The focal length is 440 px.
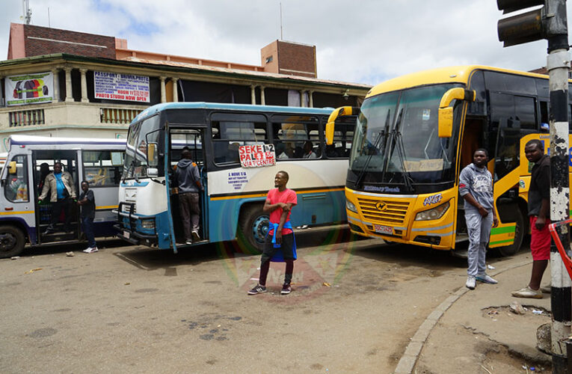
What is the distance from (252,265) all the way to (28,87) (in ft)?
53.6

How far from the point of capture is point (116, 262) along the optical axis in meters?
8.91

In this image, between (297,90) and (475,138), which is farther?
(297,90)

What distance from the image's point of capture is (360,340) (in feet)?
14.8

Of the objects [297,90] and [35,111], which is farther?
[297,90]

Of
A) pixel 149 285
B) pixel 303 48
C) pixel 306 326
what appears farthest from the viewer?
pixel 303 48

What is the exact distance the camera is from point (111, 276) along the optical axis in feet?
24.9

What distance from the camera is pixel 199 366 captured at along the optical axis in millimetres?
3920

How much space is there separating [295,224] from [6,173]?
21.4ft

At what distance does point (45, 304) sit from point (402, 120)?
632cm

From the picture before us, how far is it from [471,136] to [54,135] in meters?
17.2

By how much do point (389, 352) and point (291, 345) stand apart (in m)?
0.96

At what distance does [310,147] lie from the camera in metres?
9.97

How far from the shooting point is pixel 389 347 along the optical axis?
4332 millimetres

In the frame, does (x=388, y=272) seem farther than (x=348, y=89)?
No

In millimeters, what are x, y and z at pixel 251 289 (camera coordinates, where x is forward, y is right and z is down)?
(6332, -498, 1488)

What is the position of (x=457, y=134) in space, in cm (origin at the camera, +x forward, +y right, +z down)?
(728, 285, -88)

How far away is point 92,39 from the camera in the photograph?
82.0 ft

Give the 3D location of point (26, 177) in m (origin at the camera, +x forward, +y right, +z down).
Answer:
(9.91, -5.88, -0.21)

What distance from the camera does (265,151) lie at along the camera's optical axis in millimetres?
9227

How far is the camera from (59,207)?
10.2 m

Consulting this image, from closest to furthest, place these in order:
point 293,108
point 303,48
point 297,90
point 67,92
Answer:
point 293,108, point 67,92, point 297,90, point 303,48

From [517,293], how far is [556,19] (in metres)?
3.51
